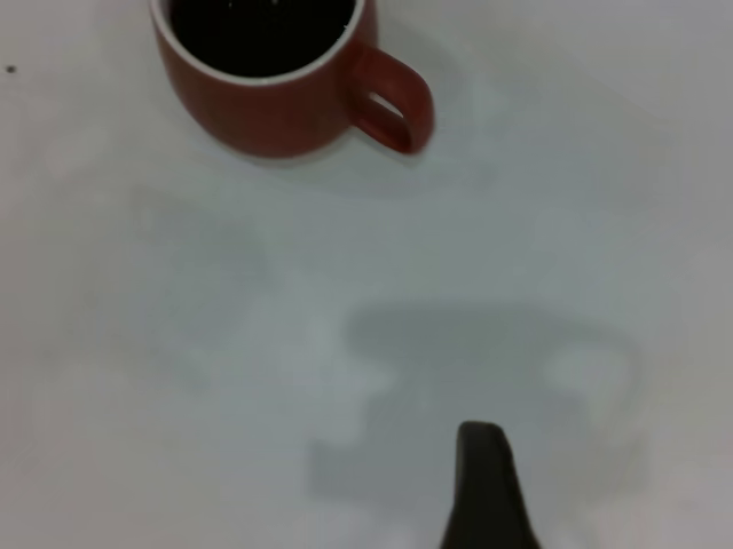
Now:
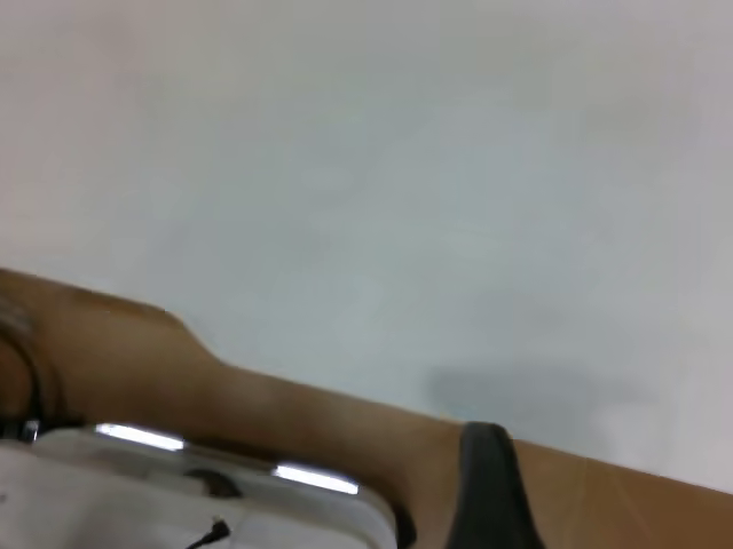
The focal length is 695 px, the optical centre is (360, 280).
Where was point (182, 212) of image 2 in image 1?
out of view
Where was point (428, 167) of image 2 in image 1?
[276, 476]
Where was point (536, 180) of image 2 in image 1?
[412, 526]
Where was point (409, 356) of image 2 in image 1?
out of view
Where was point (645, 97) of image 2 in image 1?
[572, 449]
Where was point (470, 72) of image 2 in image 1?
[361, 359]
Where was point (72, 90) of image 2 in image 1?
out of view
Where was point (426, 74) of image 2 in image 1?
[304, 348]
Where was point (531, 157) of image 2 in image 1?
[413, 493]
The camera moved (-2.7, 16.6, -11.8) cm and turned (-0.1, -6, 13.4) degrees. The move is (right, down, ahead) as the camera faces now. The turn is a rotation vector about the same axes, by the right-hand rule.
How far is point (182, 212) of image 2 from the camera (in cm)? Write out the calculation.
In image 1: out of view, so can't triangulate
Depth by eye ≈ 45.2 cm
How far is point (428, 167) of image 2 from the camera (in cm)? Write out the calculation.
In image 1: (276, 476)
Lens distortion: small
With the camera's turn undone = (276, 476) rotated by (0.1, 6, -13.4) degrees = (396, 480)
Shift in y = 480 - 167 = 313 px
Pixels from centre = 480 - 280 = 200 px
Depth = (focal length * move down - pixels from centre * move ahead) / shift = (695 * 16.6 - 200 * (-11.8)) / 313 = (11537 - (-2360)) / 313 = 13897 / 313 = 44.4 cm
